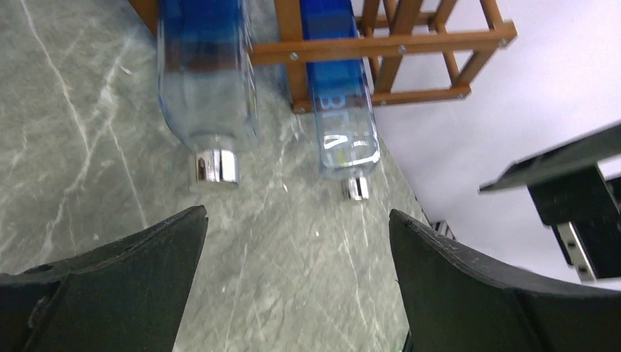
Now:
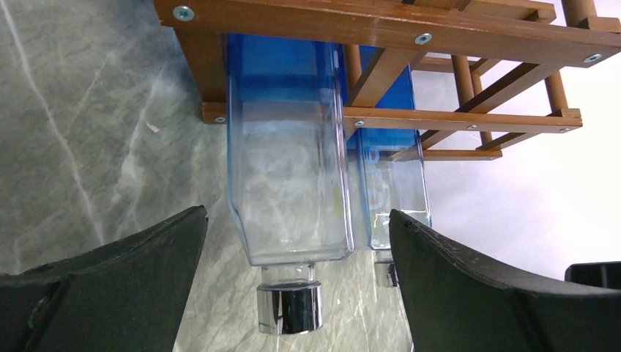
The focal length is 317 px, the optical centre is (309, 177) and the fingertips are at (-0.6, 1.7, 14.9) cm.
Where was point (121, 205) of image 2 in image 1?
[100, 118]
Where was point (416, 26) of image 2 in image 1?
out of view
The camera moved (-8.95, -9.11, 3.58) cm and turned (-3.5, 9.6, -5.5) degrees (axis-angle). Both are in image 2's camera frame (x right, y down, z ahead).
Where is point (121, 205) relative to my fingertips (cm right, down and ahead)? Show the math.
Same point in image 1: (100, 118)
Lens distortion: small
With the camera's turn undone = (100, 118) rotated by (3.5, -9.6, 5.5) degrees = (18, 62)
Disparity in y = 62 - 205 = -143 px
Pixels from centre = 62 - 177 = -115 px
Depth = (focal length × move down - pixels from centre × move ahead) / disparity = (317 × (-9.11) - (-115) × 3.58) / (-143) = (-2887.87 - (-411.7)) / (-143) = -2476.17 / (-143) = 17.3 cm
Right of the camera = (x - centre x) × depth / focal length = (121 - 309) × 17.3 / 317 = -10.3 cm
Down from the camera = (y - centre y) × depth / focal length = (205 - 177) × 17.3 / 317 = 1.5 cm
Offset = (right, down, depth) - fingertips = (-10.3, 1.5, 17.3) - (-0.6, 1.7, 14.9) = (-9.7, -0.2, 2.4) cm
Would the fingertips close on that exact spot? no
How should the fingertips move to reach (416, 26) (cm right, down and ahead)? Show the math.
Same point in image 1: out of view, so can't triangulate
Estimated depth ≈ 13.7 cm
Right of the camera = (x - centre x) × depth / focal length = (416 - 309) × 13.7 / 317 = 4.6 cm
Down from the camera = (y - centre y) × depth / focal length = (26 - 177) × 13.7 / 317 = -6.5 cm
Offset = (right, down, depth) - fingertips = (4.6, -6.5, 13.7) - (-0.6, 1.7, 14.9) = (5.2, -8.2, -1.2) cm
Would the fingertips close on that exact spot? no
